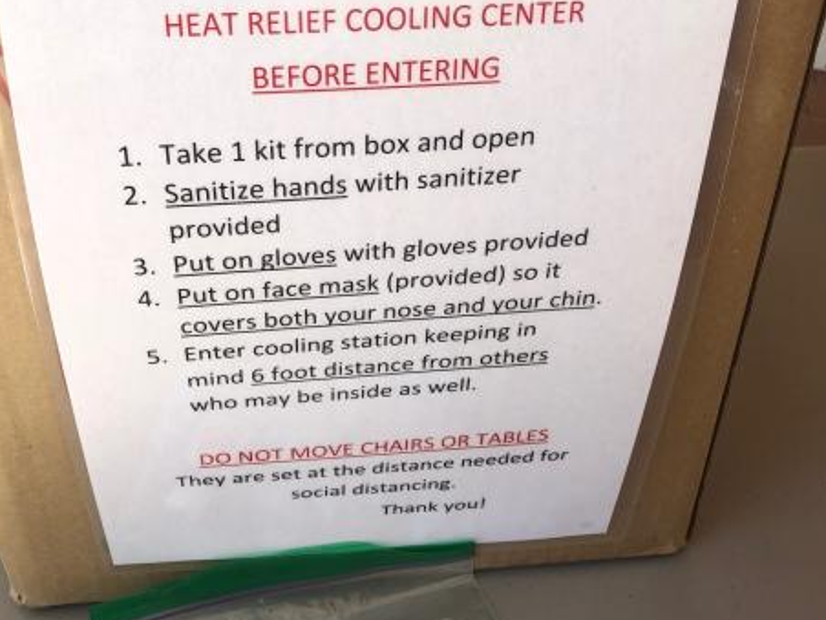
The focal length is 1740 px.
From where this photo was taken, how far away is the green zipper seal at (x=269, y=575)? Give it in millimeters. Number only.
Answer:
771
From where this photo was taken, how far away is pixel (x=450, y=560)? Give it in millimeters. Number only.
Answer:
785
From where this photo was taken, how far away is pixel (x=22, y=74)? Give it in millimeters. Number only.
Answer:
618
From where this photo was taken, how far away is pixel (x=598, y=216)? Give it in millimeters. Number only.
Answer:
676
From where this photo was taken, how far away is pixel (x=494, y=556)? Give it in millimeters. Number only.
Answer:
790
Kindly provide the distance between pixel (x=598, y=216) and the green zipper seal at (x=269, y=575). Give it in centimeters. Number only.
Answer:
22.3
